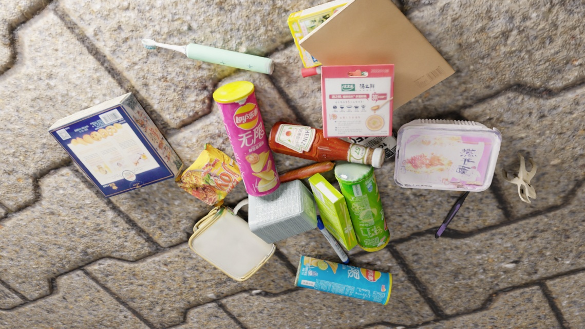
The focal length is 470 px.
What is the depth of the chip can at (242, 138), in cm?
85.6
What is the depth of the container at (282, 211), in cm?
93.0
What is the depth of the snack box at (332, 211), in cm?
92.3
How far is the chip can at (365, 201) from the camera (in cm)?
90.3
